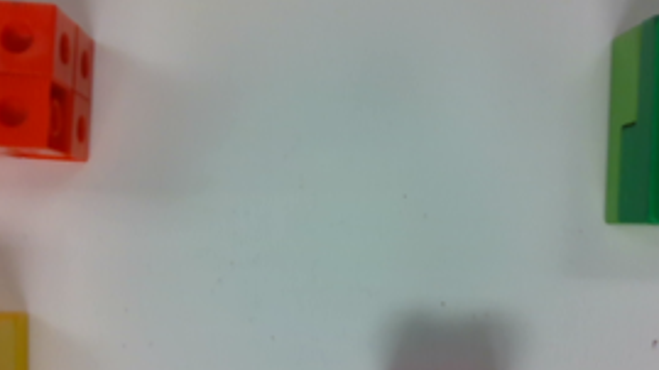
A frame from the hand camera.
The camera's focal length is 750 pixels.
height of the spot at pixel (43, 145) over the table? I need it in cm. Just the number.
3.7

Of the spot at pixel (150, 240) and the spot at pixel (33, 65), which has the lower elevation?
spot at pixel (150, 240)

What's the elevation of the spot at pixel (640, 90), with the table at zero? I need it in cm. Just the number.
2.0

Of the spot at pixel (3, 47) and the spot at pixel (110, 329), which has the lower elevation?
spot at pixel (110, 329)

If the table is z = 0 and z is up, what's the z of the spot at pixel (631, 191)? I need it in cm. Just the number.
1.7

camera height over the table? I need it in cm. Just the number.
23.8

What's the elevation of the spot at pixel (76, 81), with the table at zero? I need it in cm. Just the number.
1.6

